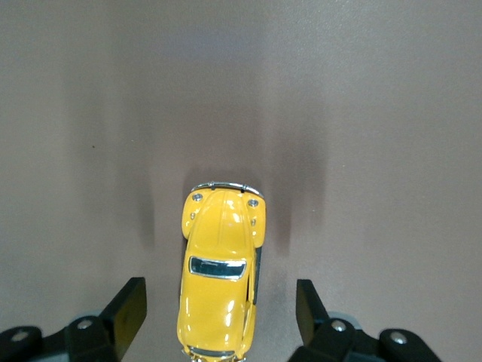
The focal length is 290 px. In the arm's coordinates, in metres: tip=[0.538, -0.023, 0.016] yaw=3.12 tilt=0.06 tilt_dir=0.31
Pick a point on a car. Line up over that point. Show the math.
Car: at (219, 264)
Spot straight below the gripper: (223, 288)
Gap right in the picture ≈ 0.000 m
Gap up in the picture ≈ 0.020 m
Picture right, in the arm's axes = (cos(yaw), sin(yaw)) = (cos(3.12), sin(3.12)) = (-1.000, 0.022)
Picture up, in the arm's axes = (-sin(yaw), cos(yaw)) = (-0.022, -1.000)
Move = gap right * picture right + gap up * picture up = 0.000 * (-1.000, 0.022) + 0.020 * (-0.022, -1.000) = (0.000, -0.020) m
Goal = tip + move = (0.538, -0.023) + (0.000, -0.020) = (0.538, -0.043) m
Length of the move = sqrt(0.000^2 + (-0.020)^2) = 0.02000 m
Already lined up (within 0.02 m)? 0.02000 >= 0.02, so no
